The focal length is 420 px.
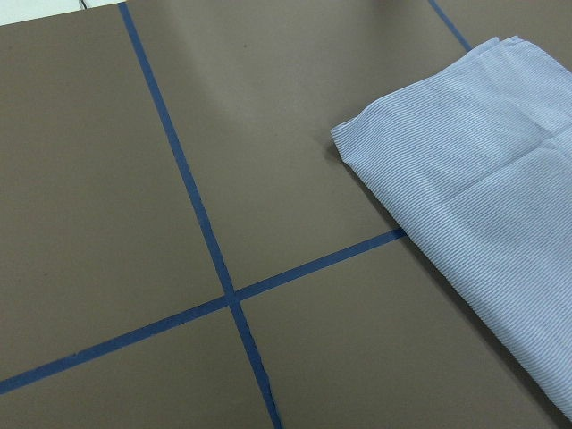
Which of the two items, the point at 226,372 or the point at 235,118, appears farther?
the point at 235,118

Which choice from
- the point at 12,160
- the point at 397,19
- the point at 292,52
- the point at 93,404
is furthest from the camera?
the point at 397,19

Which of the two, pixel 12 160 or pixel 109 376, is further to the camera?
pixel 12 160

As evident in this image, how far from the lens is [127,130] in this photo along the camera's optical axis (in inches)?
17.37

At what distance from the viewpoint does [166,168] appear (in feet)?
1.40

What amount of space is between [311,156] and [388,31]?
0.24 meters

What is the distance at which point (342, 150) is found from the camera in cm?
44.7

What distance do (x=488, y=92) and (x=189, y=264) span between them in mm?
415

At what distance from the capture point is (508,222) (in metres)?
0.43

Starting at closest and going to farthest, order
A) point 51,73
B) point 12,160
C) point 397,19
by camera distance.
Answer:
point 12,160
point 51,73
point 397,19

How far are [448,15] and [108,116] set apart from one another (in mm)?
475

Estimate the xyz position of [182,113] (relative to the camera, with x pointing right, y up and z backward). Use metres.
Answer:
(-0.114, 0.114, -0.459)

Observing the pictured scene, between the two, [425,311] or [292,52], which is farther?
[292,52]

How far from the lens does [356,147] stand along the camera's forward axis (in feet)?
1.46

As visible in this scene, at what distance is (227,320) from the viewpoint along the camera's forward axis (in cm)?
36.6

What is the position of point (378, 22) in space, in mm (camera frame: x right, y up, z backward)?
(124, 263, -562)

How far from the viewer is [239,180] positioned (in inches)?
16.90

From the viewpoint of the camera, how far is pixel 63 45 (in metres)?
0.48

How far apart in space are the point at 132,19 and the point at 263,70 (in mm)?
177

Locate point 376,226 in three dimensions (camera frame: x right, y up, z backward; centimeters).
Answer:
(9.2, -1.0, -42.3)

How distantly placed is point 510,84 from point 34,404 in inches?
24.04

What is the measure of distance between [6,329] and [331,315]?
27.5 centimetres

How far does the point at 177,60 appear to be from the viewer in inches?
19.37
